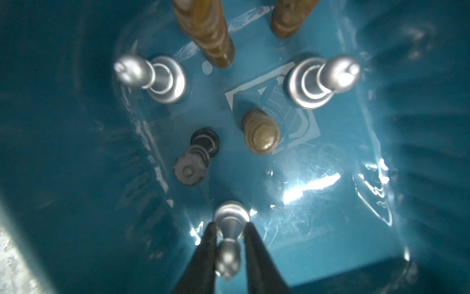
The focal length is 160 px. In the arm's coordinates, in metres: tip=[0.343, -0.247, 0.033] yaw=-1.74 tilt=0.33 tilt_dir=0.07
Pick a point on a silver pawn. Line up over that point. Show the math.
Silver pawn: at (230, 216)
Spot straight below the gripper: (232, 232)
Error right in the image ≈ -0.001 m
Error up in the image ≈ 0.007 m
Image right, in the arm's axes = (cos(yaw), sin(yaw)) = (cos(-1.74), sin(-1.74)) = (-0.168, -0.986)
Image up, in the arm's axes = (-sin(yaw), cos(yaw)) = (0.986, -0.168)
Move = error right × image right + error up × image up = -0.001 × (-0.168, -0.986) + 0.007 × (0.986, -0.168) = (0.007, 0.000) m
New position = tip + move = (0.343, -0.247) + (0.007, 0.000) = (0.350, -0.247) m
Distance to move = √(0.007² + 0.000²) = 0.007 m
Already lined up (within 0.02 m)? 0.007 < 0.02, so yes
